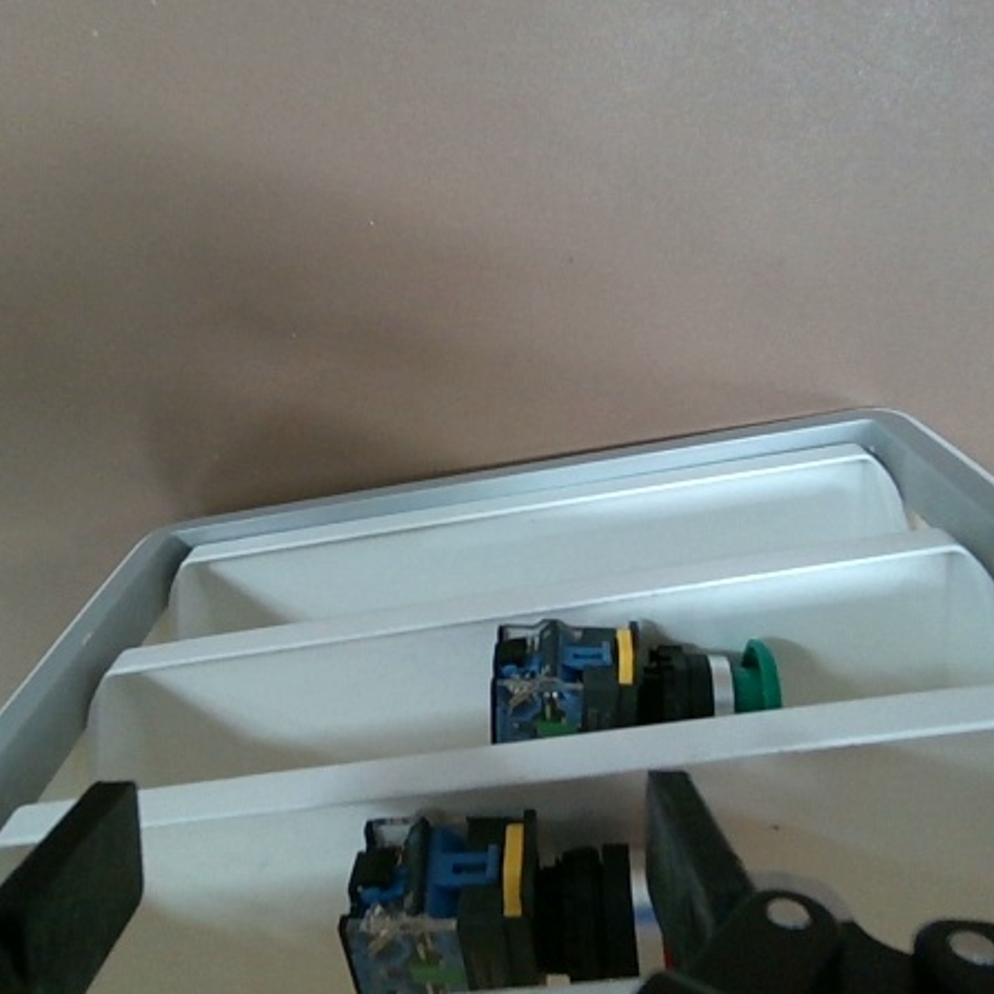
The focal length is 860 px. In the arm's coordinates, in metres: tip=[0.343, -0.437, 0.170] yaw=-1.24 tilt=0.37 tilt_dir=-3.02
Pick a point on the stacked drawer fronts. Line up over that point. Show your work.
Stacked drawer fronts: pixel (538, 753)
Where the gripper would land: (458, 438)
Gap right in the picture: about 0.027 m
Gap up in the picture: about -0.010 m
Picture right, in the arm's axes = (cos(yaw), sin(yaw)) = (cos(-1.24), sin(-1.24)) = (0.325, -0.946)
Picture up, in the arm's axes = (-sin(yaw), cos(yaw)) = (0.946, 0.325)
Move = gap right * picture right + gap up * picture up = 0.027 * (0.325, -0.946) + (-0.010) * (0.946, 0.325) = (-0.001, -0.029) m
Target = tip + move = (0.343, -0.437) + (-0.001, -0.029) = (0.342, -0.466) m
Length of the move = sqrt((-0.001)^2 + (-0.029)^2) = 0.029 m
Lined up already (within 0.02 m)? 0.029 >= 0.02, so no
